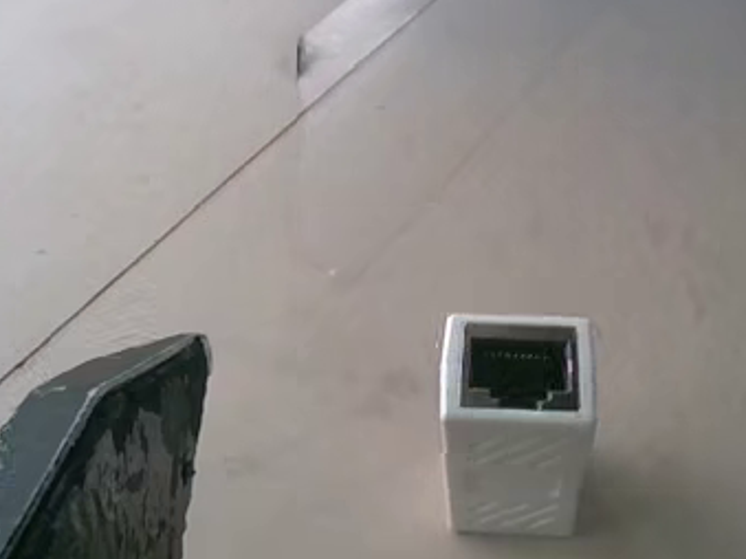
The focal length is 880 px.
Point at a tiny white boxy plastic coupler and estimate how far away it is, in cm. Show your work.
Pixel: (511, 425)
Endpoints: (441, 424), (595, 424)
Size in pixels = 595 - 441 = 154 px
Physical size ~ 2.0 cm
Distance from the camera = focal length * physical size / size in pixels = 880 * 2.0 / 154 = 11.4 cm
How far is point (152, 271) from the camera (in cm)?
18.8
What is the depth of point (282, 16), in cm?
24.2
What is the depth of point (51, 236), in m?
0.197
